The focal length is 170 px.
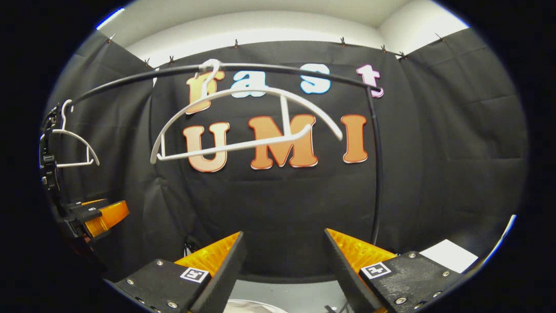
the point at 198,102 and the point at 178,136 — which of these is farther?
the point at 178,136

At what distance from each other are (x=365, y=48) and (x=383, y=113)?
24.80 inches

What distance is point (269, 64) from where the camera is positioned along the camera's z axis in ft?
3.075

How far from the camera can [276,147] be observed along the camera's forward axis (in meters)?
0.944

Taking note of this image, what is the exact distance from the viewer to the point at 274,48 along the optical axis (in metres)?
0.934

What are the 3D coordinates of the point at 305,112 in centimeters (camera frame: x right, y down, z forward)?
(16.0, -29.2, 92.9)

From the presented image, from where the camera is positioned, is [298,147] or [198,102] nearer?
[198,102]

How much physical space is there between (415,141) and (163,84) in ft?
6.237

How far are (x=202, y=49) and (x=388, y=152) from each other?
166.2 cm

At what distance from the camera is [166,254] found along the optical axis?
72.7 cm

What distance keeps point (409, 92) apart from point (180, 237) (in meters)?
2.005

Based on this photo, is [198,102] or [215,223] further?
[215,223]

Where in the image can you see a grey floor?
[284, 296]

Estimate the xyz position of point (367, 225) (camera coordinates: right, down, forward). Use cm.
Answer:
(56.0, 49.2, 83.8)

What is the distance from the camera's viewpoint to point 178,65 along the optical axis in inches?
37.76

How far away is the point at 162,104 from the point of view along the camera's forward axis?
93.5 cm

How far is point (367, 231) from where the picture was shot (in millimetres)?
833

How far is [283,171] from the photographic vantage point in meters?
0.922
